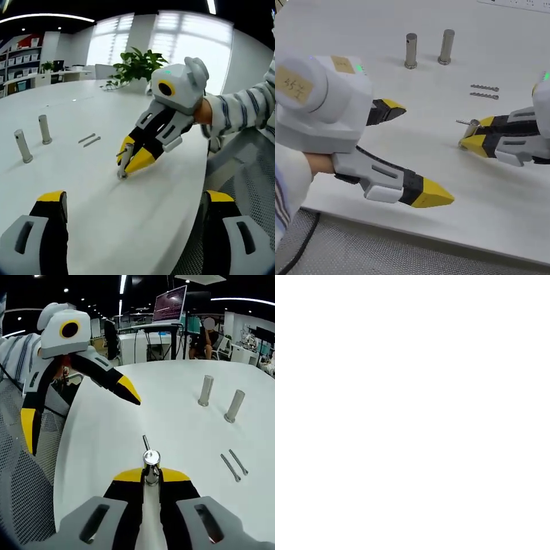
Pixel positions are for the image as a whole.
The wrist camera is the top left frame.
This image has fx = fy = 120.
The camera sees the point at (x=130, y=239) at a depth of 11 centimeters.
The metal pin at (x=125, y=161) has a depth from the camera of 18 centimeters.
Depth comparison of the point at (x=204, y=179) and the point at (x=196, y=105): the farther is the point at (x=204, y=179).
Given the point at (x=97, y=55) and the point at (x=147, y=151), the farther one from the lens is the point at (x=97, y=55).
